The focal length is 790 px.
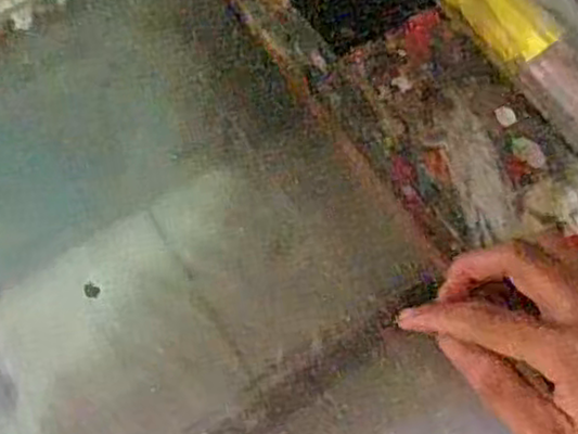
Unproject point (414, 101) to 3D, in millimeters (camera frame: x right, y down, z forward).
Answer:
(70, -65, 439)

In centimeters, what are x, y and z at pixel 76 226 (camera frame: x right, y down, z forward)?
(-28.3, 1.1, 104.3)

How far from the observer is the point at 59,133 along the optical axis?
3.291 feet

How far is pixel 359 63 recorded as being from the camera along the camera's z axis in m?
0.446

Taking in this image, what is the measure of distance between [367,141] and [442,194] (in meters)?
0.053

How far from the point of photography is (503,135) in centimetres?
43.1

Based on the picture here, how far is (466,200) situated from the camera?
41.6cm

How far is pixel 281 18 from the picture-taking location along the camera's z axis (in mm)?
466

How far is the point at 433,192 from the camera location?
1.369ft

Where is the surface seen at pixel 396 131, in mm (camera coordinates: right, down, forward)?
(59, -47, 432)

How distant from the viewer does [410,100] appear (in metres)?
0.440

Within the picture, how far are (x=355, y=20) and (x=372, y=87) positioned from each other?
47 mm

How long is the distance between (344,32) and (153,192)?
646 mm

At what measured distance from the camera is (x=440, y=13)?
0.454m

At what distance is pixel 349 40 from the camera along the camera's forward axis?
1.486ft
